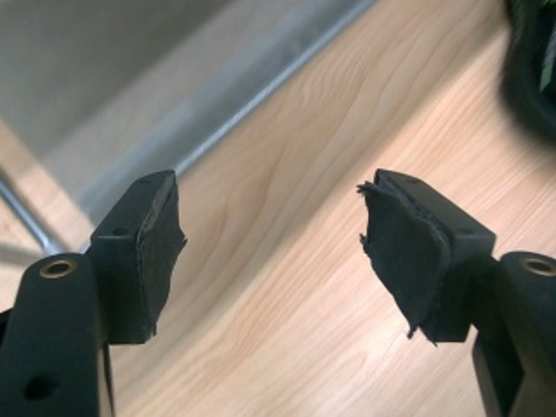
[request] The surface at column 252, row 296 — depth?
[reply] around 242 millimeters
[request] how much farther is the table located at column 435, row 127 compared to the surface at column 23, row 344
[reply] around 224 millimeters
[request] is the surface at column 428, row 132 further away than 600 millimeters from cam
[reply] no
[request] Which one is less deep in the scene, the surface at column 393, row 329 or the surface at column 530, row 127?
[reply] the surface at column 393, row 329
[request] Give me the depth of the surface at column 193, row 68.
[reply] around 280 millimeters
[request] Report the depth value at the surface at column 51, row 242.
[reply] around 239 millimeters
